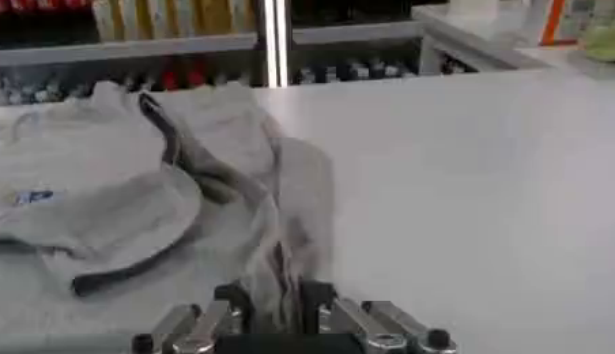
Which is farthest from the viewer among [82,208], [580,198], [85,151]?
[85,151]

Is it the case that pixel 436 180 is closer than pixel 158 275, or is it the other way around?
pixel 158 275

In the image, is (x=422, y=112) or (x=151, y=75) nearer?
(x=422, y=112)

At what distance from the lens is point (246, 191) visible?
0.993 feet

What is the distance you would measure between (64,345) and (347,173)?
0.225 metres

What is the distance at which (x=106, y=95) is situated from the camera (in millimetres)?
489

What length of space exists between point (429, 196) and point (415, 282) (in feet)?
0.305

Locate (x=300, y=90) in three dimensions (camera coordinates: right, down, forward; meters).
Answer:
(-0.010, -0.101, 0.539)

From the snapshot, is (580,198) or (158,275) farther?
(580,198)

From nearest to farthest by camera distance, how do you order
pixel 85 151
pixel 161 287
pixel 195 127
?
pixel 161 287, pixel 85 151, pixel 195 127

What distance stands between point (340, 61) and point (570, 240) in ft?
4.090

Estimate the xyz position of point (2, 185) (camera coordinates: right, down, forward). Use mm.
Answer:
(-235, 6, 324)

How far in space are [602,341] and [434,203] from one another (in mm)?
126

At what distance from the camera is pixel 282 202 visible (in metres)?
0.302

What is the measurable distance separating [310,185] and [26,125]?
31.9cm

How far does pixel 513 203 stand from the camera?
310 mm

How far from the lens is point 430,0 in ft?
4.202

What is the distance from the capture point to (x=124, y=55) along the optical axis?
3.937ft

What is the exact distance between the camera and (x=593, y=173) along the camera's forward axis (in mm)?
349

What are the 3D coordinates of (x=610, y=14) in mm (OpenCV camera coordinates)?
(434, -233, 702)

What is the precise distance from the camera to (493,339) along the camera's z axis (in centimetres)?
20.5

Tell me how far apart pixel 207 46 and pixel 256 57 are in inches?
9.66

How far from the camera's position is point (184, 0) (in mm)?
1179
